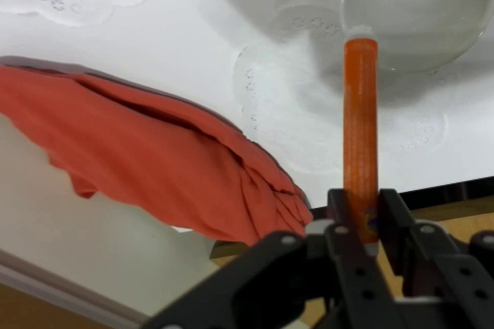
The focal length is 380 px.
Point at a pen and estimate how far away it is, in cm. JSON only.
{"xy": [360, 116], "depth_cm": 18.1}
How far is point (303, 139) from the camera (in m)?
0.468
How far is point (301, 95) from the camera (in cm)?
41.4
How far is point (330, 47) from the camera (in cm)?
36.4
